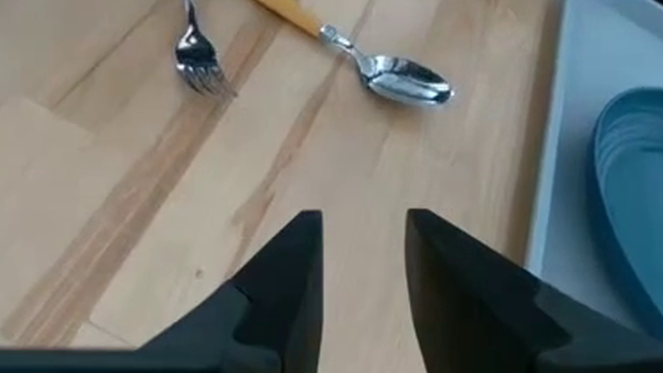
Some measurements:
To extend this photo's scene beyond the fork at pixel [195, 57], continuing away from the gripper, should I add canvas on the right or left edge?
left
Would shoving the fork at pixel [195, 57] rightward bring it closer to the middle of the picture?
yes
